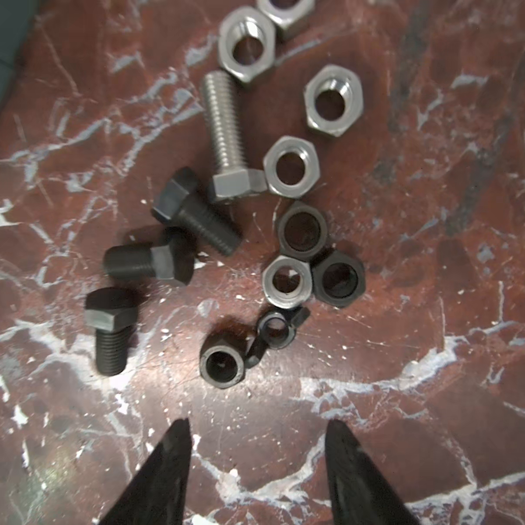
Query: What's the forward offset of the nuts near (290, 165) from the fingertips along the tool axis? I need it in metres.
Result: 0.085m
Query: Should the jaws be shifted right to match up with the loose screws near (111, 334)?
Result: no
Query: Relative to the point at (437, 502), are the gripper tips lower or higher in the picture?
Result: higher
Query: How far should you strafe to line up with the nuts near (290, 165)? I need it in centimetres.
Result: right: 1.9cm
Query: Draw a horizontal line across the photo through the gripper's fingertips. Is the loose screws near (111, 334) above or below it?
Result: above
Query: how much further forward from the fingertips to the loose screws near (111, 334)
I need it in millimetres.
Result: 55mm
